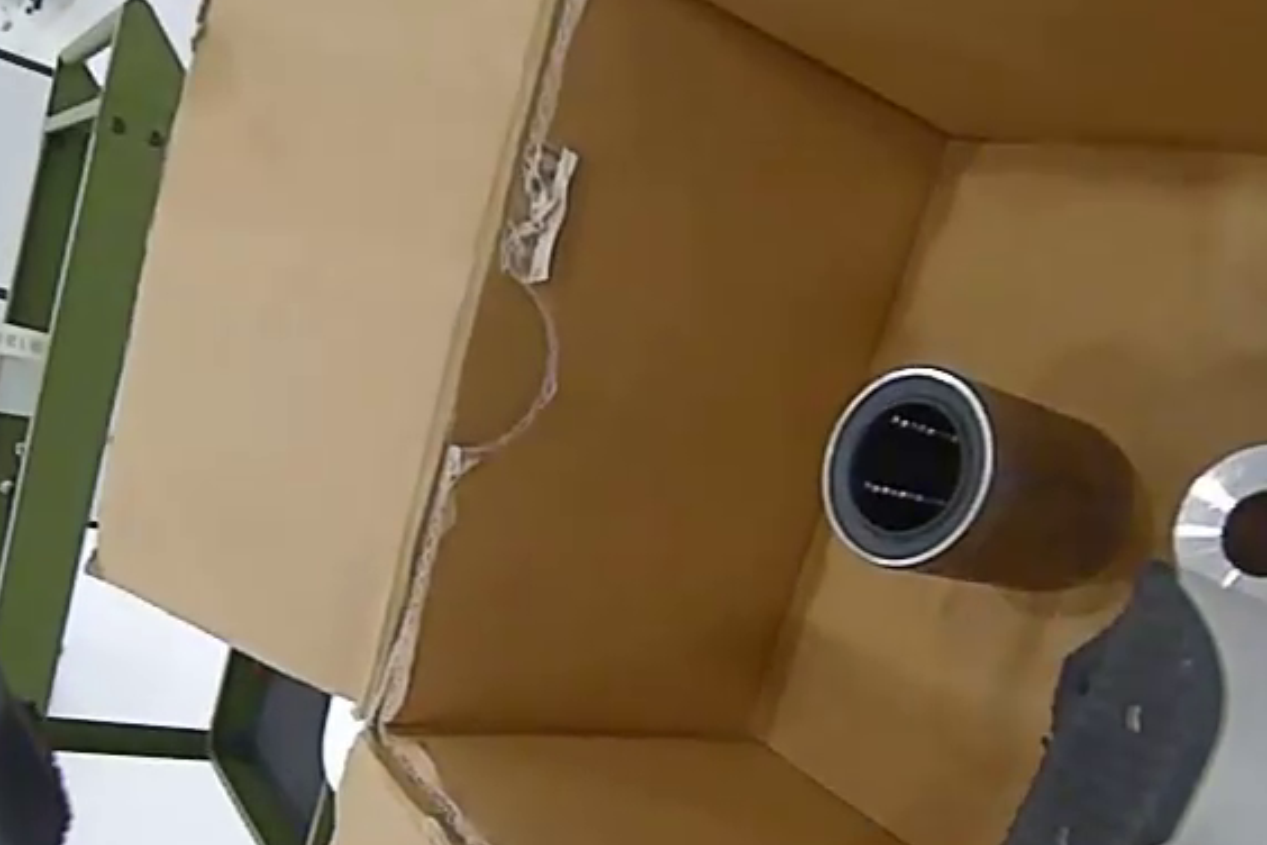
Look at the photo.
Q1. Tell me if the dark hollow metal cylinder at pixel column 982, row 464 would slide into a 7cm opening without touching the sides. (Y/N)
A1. Y

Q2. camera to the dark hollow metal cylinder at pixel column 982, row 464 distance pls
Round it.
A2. approx. 25cm

